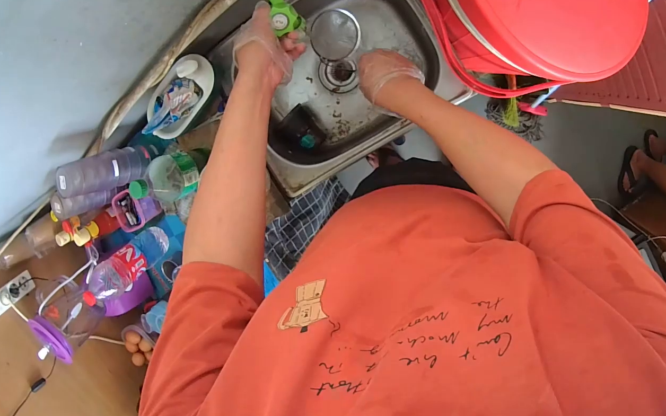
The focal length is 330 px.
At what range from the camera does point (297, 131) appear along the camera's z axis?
760mm

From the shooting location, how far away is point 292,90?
31.36 inches

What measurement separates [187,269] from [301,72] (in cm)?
62.1

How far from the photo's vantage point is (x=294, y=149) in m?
0.763

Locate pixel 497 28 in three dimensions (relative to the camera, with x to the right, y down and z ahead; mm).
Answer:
(211, -237, 342)

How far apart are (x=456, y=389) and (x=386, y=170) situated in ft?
1.455

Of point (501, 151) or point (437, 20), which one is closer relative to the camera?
point (501, 151)

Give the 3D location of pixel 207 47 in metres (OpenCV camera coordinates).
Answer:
(-0.272, -0.325, 0.585)

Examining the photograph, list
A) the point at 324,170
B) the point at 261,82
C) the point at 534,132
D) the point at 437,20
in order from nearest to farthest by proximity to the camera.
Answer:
the point at 261,82 < the point at 437,20 < the point at 324,170 < the point at 534,132

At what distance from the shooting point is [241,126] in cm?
37.1

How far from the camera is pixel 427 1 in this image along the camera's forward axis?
489 mm

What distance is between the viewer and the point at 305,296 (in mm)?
269

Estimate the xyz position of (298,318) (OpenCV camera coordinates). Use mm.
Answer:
(-28, 87, 247)

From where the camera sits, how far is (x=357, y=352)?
0.717 ft

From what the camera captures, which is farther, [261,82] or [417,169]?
[417,169]

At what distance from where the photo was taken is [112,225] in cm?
72.4

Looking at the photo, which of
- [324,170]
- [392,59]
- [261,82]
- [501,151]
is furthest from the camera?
[324,170]

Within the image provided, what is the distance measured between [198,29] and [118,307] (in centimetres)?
75.0

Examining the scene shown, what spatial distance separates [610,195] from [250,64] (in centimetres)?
179.5

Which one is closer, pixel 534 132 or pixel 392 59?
pixel 392 59

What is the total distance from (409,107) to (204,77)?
0.422 m

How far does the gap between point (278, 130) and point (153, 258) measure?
47.9 cm

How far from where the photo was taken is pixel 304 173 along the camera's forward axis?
28.31 inches
